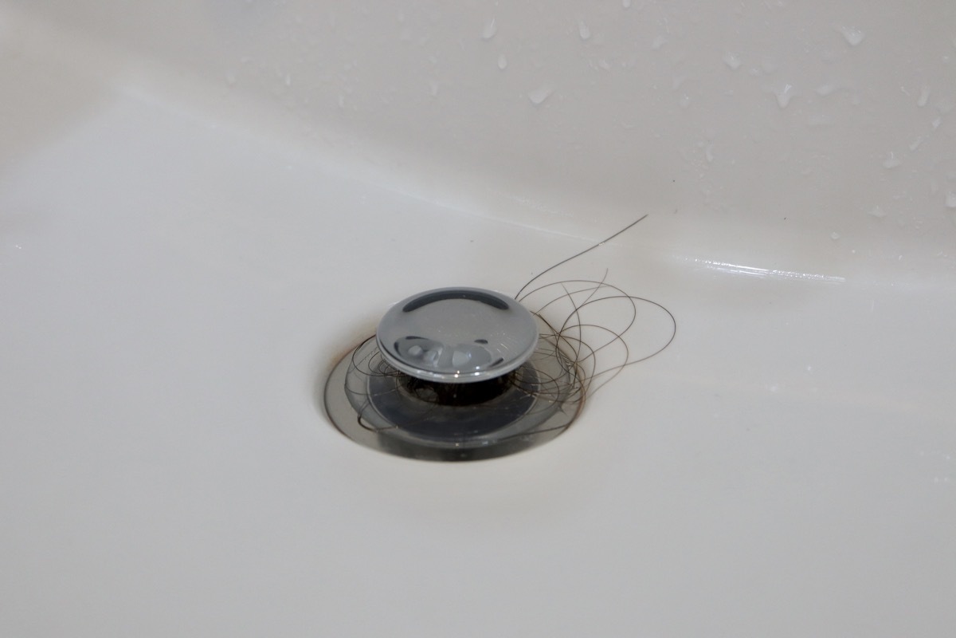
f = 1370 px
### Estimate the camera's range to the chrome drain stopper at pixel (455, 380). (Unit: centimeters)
32.8 centimeters

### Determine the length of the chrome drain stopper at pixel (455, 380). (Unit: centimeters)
6.2 centimeters

